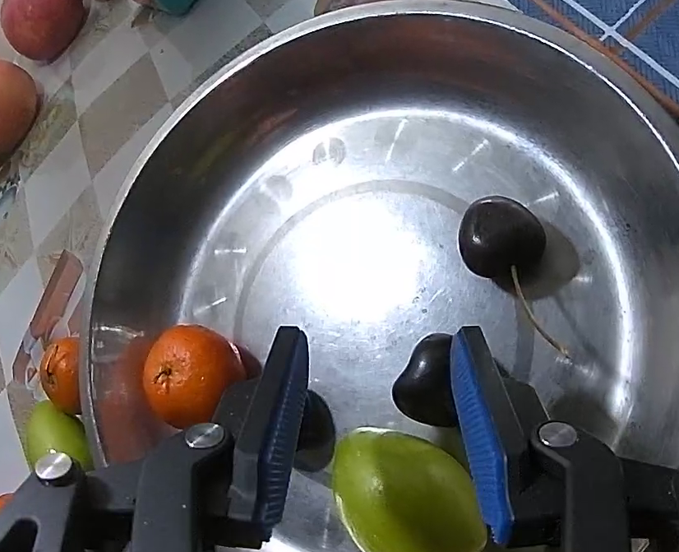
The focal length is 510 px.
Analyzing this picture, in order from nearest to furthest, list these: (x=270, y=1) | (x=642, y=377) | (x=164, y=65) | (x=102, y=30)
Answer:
(x=642, y=377), (x=270, y=1), (x=164, y=65), (x=102, y=30)

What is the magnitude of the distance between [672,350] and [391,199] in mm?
110

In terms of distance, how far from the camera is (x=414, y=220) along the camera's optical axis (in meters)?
0.177

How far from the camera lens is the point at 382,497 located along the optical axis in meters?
0.127

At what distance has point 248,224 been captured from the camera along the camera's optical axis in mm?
207

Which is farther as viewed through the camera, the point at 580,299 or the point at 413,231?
the point at 413,231

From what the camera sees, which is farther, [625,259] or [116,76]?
[116,76]

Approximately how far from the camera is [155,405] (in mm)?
171

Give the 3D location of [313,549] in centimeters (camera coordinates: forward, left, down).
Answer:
(16.5, 1.1, 10.0)

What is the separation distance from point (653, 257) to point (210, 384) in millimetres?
148

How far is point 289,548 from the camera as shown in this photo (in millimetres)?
168

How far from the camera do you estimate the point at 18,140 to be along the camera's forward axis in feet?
1.046

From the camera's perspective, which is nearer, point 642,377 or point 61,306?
point 642,377

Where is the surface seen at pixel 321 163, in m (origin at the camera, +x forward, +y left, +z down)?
(0.198, 0.007, -0.045)

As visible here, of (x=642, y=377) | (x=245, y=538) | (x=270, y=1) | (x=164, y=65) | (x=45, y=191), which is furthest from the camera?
(x=45, y=191)

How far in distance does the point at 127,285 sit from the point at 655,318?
197mm

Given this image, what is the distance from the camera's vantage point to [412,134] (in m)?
0.183

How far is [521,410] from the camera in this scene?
0.288 ft

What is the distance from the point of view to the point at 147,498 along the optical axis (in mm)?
68

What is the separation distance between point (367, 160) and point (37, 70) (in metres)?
0.340

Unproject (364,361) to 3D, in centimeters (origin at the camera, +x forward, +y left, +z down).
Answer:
(17.4, -0.8, 3.0)

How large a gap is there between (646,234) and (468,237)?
55mm

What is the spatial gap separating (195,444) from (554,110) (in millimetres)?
143
